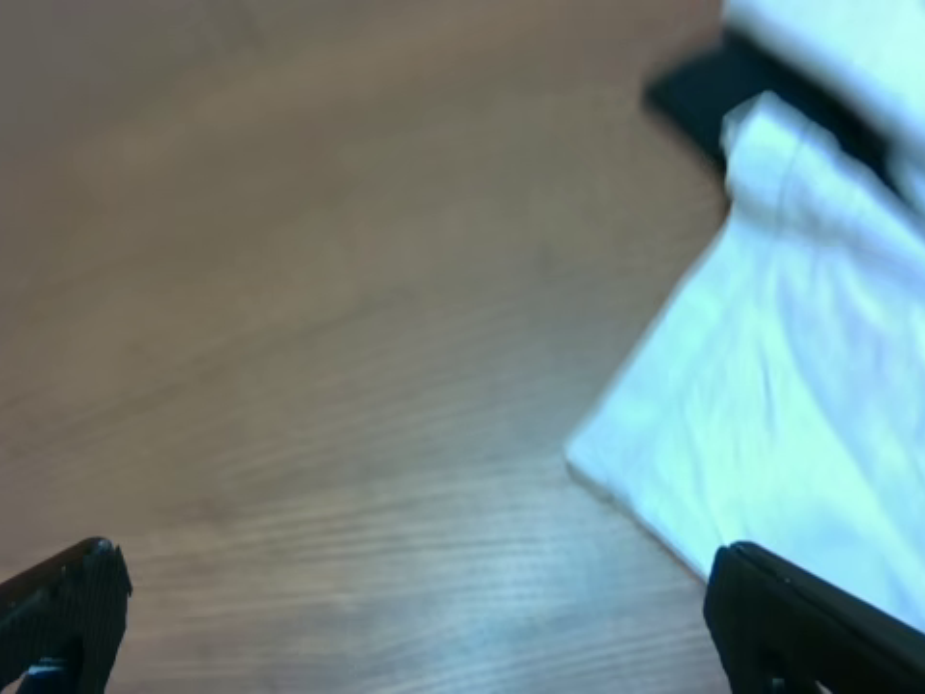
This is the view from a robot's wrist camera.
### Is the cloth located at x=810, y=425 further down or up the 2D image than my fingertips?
Up

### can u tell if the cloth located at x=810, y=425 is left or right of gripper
Right

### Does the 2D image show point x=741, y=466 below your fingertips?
No

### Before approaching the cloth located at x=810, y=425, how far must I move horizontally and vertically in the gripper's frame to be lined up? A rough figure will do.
17 cm right / 7 cm down

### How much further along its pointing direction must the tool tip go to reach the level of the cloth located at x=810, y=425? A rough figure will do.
16 cm

